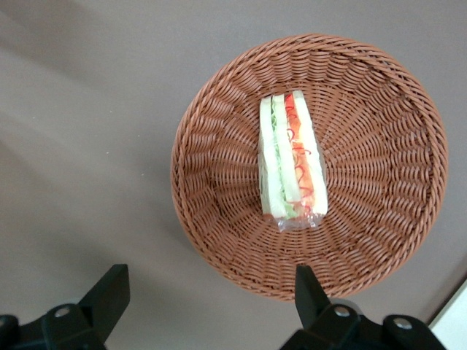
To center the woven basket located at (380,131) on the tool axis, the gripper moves 18 cm to the right and 8 cm up.
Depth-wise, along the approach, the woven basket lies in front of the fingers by 18 cm.
